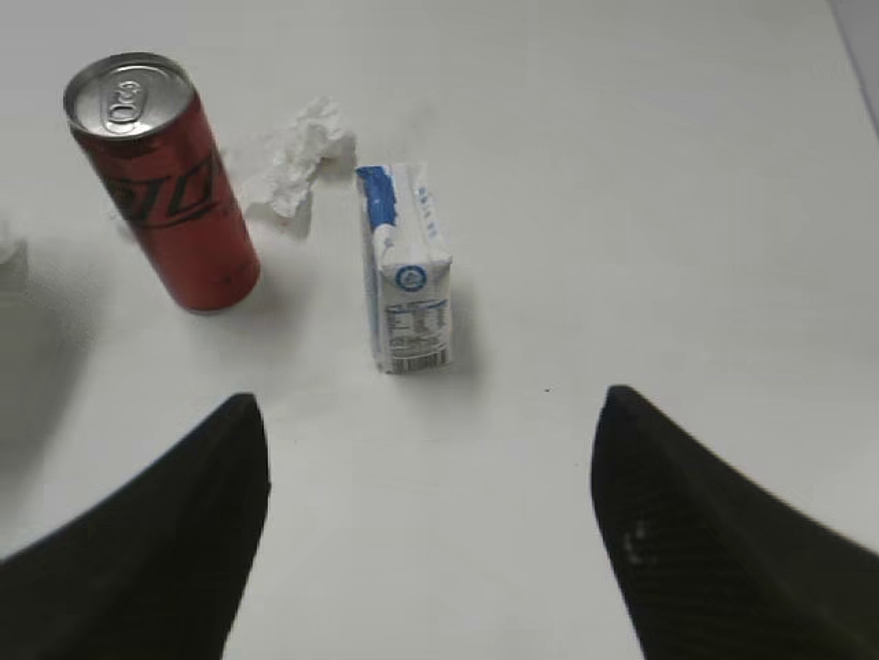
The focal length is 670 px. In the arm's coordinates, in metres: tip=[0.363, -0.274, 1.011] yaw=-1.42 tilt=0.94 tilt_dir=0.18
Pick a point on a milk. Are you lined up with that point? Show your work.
Milk: at (405, 268)
Where the gripper would land, going straight down: (448, 596)
Error right in the picture ≈ -0.016 m
Error up in the picture ≈ 0.123 m
Picture right, in the arm's axes = (cos(yaw), sin(yaw)) = (cos(-1.42), sin(-1.42)) = (0.150, -0.989)
Picture up, in the arm's axes = (-sin(yaw), cos(yaw)) = (0.989, 0.150)
Move = error right · picture right + error up · picture up = -0.016 · (0.150, -0.989) + 0.123 · (0.989, 0.150) = (0.119, 0.034) m
Target = tip + move = (0.363, -0.274) + (0.119, 0.034) = (0.482, -0.240) m
Length of the move = √(0.119² + 0.034²) = 0.124 m
Lined up (within 0.02 m)? 0.124 ≥ 0.02, so no
